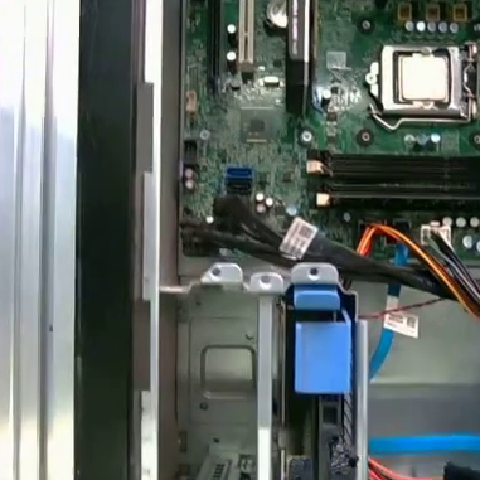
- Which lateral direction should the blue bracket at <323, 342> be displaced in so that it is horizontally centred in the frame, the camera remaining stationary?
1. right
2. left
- 2
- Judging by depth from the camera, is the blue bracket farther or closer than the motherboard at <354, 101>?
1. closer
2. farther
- 1
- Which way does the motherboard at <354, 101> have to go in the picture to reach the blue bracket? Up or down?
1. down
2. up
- 1
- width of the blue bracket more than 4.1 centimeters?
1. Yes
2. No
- 2
